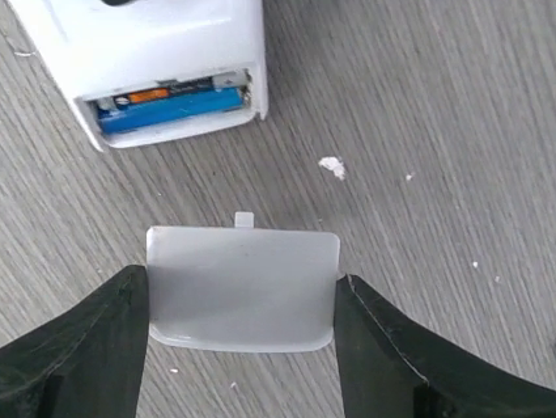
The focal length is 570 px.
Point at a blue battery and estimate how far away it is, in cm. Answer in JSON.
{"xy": [213, 101], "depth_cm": 16.3}
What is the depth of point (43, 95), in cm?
17.7
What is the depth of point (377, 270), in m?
0.21
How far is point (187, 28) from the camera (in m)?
0.13
